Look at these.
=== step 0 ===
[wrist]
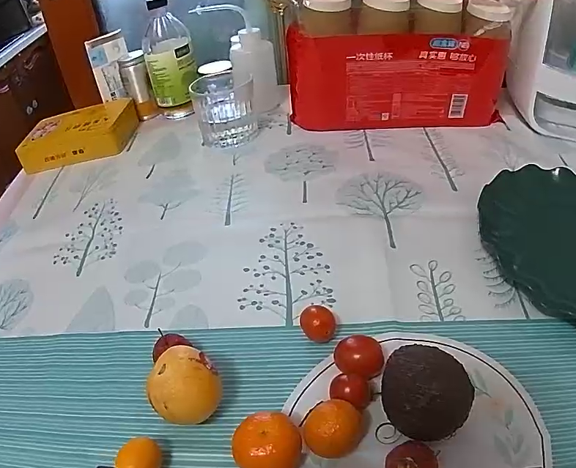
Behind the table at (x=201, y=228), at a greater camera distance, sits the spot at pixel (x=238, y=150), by 11.2 cm.
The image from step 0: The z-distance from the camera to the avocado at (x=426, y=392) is 26.0 cm.
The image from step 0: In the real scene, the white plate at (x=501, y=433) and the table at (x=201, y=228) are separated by 34.6 cm, point to point.
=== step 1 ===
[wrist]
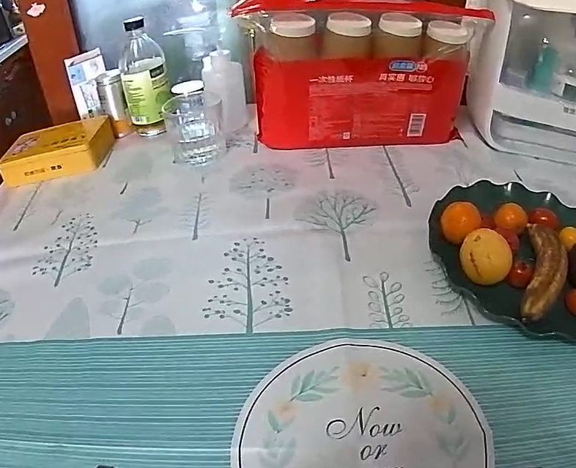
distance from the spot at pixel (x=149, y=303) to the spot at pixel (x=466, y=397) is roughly 30.8 cm
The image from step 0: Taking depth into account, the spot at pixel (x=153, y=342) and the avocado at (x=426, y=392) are 22.8 cm apart.
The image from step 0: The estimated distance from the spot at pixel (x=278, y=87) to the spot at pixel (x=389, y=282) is 44.4 cm.
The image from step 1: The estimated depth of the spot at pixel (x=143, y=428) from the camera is 32.5 cm.
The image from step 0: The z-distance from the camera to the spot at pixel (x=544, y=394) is 29.2 cm.
